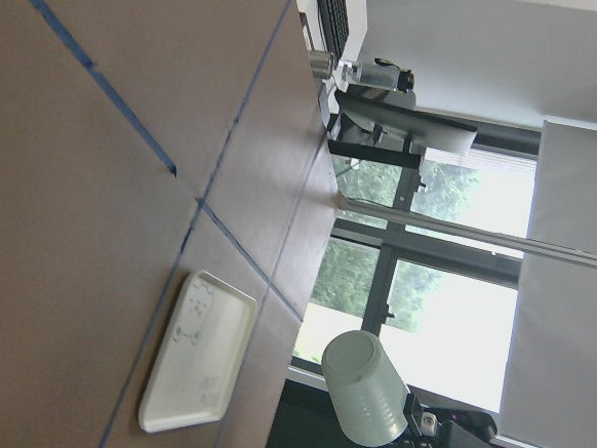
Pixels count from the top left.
depth check: the surface at x=192, y=41 vs the surface at x=24, y=227, which is farther Answer: The surface at x=192, y=41
whats closer to the camera the surface at x=152, y=319 or the surface at x=4, y=51 Answer: The surface at x=4, y=51
Could you figure out which of the surface at x=304, y=85 and the surface at x=211, y=110 is farther away? Answer: The surface at x=304, y=85
How far into the scene is the surface at x=17, y=140, counting from the camera? Give it in cm. Answer: About 39.2 centimeters
